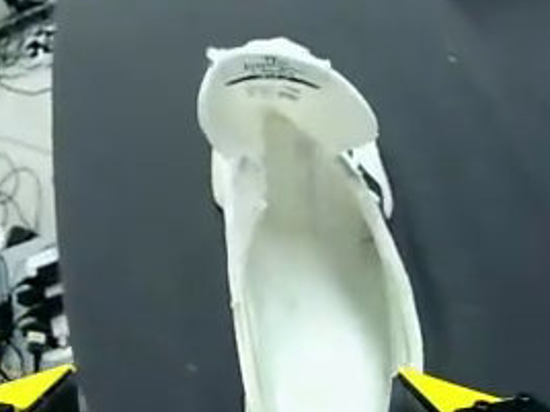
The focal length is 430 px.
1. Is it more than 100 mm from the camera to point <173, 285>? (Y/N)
Y
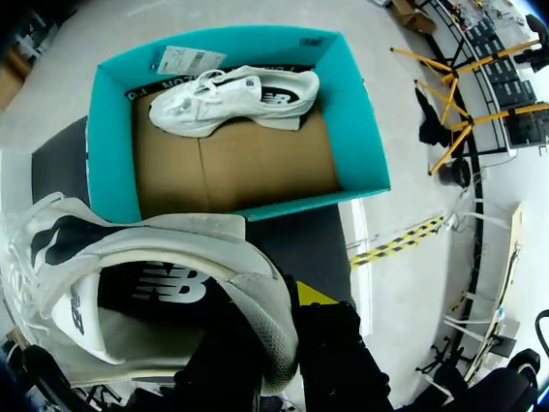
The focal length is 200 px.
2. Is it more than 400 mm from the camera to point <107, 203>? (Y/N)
N
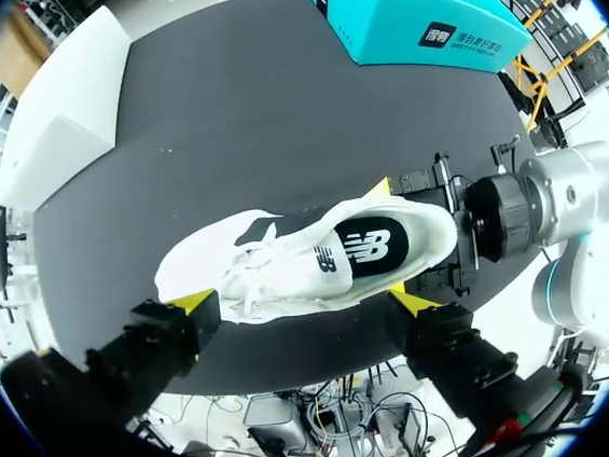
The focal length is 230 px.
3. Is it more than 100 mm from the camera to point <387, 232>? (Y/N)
Y
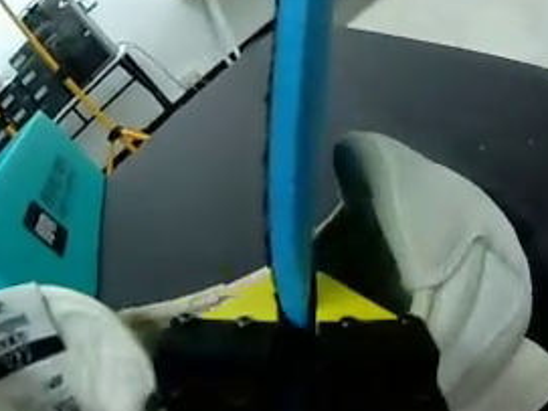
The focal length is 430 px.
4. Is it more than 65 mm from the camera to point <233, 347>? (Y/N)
Y
